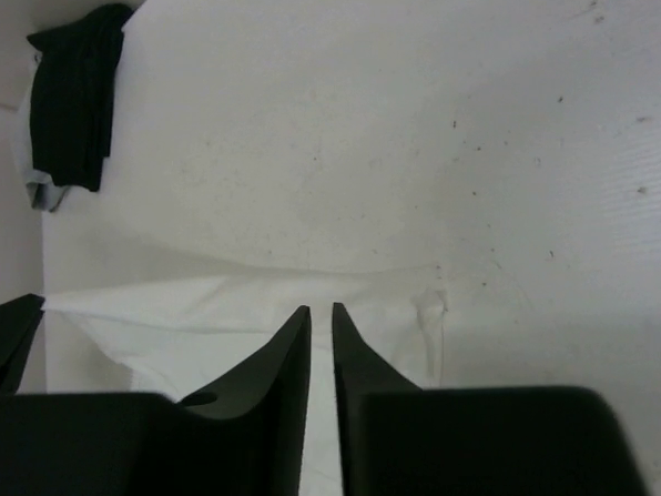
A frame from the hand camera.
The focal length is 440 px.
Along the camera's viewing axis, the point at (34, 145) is 59.6cm out.
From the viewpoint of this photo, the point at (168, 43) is 44.3cm away.
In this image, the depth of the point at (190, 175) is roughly 40.5cm.
